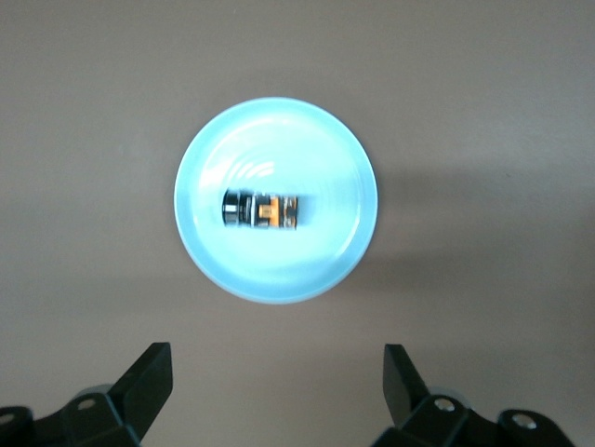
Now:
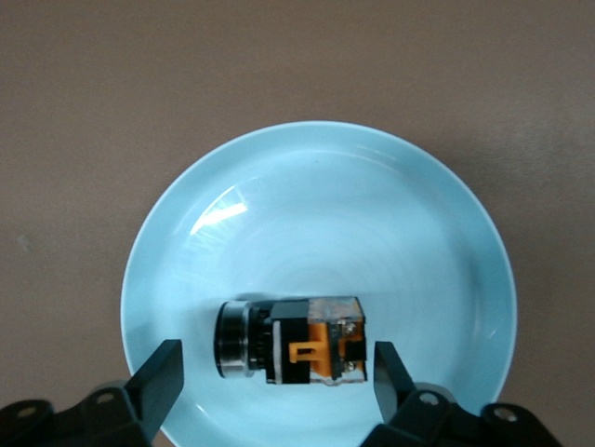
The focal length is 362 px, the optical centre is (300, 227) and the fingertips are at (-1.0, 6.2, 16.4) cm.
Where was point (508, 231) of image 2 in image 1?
[383, 170]
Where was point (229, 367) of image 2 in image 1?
[229, 220]
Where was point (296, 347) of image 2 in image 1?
[263, 208]
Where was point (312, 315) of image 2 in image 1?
[272, 196]
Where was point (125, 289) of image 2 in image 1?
[177, 178]
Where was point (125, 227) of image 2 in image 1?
[178, 147]
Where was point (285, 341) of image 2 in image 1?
[257, 205]
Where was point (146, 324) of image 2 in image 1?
[187, 196]
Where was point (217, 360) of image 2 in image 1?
[223, 215]
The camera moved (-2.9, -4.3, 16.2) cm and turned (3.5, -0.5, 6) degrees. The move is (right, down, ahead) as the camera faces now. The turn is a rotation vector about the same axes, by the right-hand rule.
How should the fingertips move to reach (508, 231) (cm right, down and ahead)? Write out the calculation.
Match in image 1: (383, 170)
Lens distortion: small
Corrected for the turn = (383, 170) rotated by (-3.5, 0.5, -6) degrees = (380, 184)
Parallax in x = 380 - 508 = -128 px
Pixels from centre = 380 - 300 = 80 px
Depth = (focal length × move right - pixels from centre × move ahead) / parallax = (362 × (-2.9) - 80 × 16.2) / (-128) = (-1049.8 - 1296) / (-128) = -2345.8 / (-128) = 18.3 cm
Right of the camera = (x - centre x) × depth / focal length = (508 - 300) × 18.3 / 362 = 10.5 cm
Down from the camera = (y - centre y) × depth / focal length = (231 - 227) × 18.3 / 362 = 0.2 cm
From the fingertips = (right, down, depth) - fingertips = (10.5, 0.2, 18.3) - (-1.0, 6.2, 16.4) = (11.5, -6.0, 1.9) cm
Between the fingers? no
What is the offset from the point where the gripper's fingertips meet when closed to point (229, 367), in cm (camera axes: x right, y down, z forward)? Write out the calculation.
Match in image 1: (229, 220)
Lens distortion: small
Corrected for the turn = (229, 220) rotated by (-3.5, 0.5, -6) degrees = (233, 249)
Parallax in y = 249 - 367 = -118 px
Pixels from centre = 249 - 227 = 22 px
Depth = (focal length × move down - pixels from centre × move ahead) / parallax = (362 × (-4.3) - 22 × 16.2) / (-118) = (-1556.6 - 356.4) / (-118) = -1913 / (-118) = 16.2 cm
Right of the camera = (x - centre x) × depth / focal length = (229 - 300) × 16.2 / 362 = -3.2 cm
Down from the camera = (y - centre y) × depth / focal length = (367 - 227) × 16.2 / 362 = 6.3 cm
From the fingertips = (right, down, depth) - fingertips = (-3.2, 6.3, 16.2) - (-1.0, 6.2, 16.4) = (-2.2, 0.1, -0.2) cm
Between the fingers? maybe
